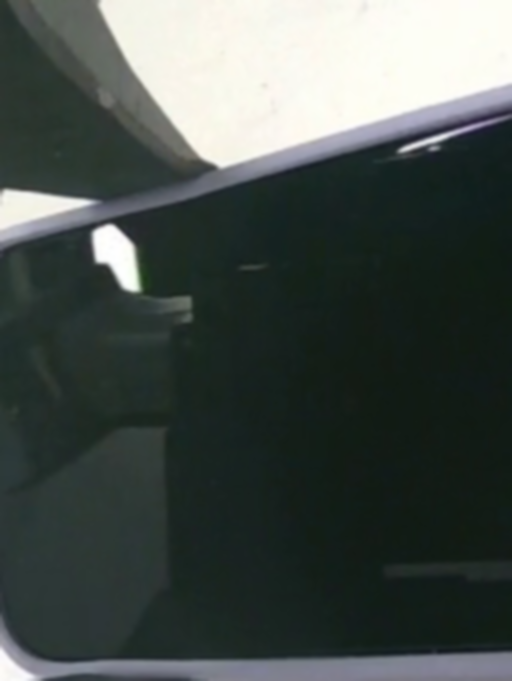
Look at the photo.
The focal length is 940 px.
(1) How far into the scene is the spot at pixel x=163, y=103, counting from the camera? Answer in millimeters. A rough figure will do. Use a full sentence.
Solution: The spot at pixel x=163, y=103 sits 282 mm from the camera.
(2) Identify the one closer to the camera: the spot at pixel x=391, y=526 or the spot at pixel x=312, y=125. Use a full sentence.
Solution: Looking at the spot at pixel x=391, y=526 and the spot at pixel x=312, y=125, the camera sits closer to the spot at pixel x=391, y=526.
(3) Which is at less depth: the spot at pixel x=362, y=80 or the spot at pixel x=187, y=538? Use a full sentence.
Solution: For the spot at pixel x=362, y=80 versus the spot at pixel x=187, y=538, closer to the camera is the spot at pixel x=187, y=538.
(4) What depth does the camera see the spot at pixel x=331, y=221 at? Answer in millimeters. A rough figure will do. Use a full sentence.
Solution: The spot at pixel x=331, y=221 has a depth from the camera of 127 mm.
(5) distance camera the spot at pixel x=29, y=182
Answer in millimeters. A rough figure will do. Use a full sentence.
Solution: In camera coordinates, the spot at pixel x=29, y=182 has a depth of 131 mm.
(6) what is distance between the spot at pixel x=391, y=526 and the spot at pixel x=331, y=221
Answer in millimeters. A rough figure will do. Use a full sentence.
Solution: Between the spot at pixel x=391, y=526 and the spot at pixel x=331, y=221, the distance is 42 mm.
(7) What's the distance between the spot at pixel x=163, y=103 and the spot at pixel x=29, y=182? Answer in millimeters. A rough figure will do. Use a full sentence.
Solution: Measured point to point, the spot at pixel x=163, y=103 and the spot at pixel x=29, y=182 are 159 mm apart.
